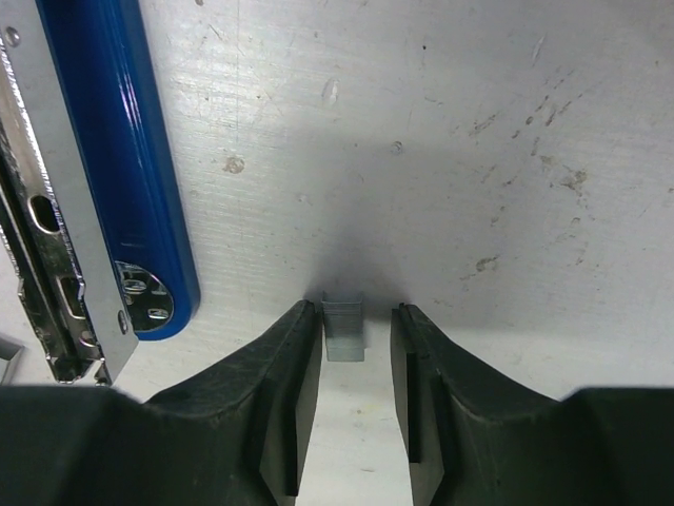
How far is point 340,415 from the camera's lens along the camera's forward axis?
18.3 centimetres

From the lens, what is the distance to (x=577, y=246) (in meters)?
0.13

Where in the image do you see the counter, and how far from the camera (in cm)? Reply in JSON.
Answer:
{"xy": [574, 157], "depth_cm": 11.4}

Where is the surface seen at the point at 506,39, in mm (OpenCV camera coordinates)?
(38, -48, 100)

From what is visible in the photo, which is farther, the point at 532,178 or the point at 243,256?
the point at 243,256

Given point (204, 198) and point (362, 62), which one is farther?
point (204, 198)

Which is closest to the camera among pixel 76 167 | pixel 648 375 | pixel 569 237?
pixel 76 167

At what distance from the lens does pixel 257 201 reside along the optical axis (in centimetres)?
13.0

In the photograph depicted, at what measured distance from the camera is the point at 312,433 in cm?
19.2

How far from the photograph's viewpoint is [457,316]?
0.15 metres

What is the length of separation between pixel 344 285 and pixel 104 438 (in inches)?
4.45

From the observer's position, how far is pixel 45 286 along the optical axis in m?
0.11

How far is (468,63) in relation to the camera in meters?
0.10

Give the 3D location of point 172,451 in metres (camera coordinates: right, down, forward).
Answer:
(-0.015, 0.019, 0.044)

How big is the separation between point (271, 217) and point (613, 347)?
122 mm

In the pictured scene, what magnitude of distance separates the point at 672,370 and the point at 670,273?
0.05 meters

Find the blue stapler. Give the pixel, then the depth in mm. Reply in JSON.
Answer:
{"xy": [116, 148], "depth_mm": 113}

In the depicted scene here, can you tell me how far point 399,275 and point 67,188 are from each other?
0.09m

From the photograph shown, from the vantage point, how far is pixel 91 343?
11.7cm
